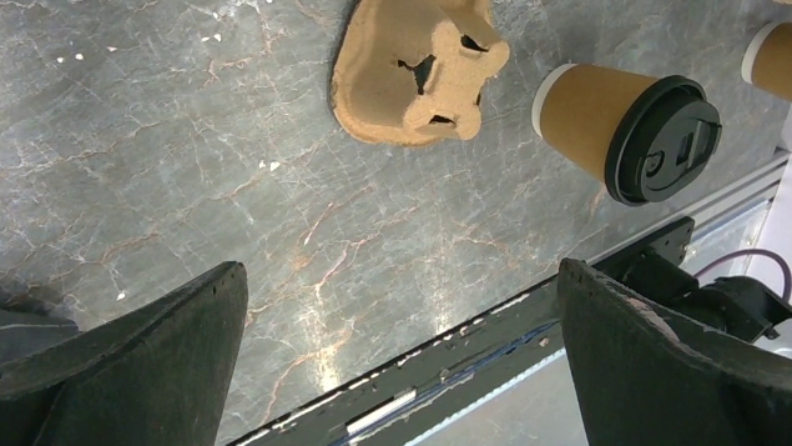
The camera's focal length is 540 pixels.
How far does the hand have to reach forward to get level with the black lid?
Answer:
15.6 cm
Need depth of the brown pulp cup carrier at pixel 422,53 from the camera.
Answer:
28.2 cm
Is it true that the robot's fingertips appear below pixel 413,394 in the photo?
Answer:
no
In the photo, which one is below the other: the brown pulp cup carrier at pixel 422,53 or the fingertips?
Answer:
the fingertips
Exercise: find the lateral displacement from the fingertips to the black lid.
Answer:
16.2 cm right
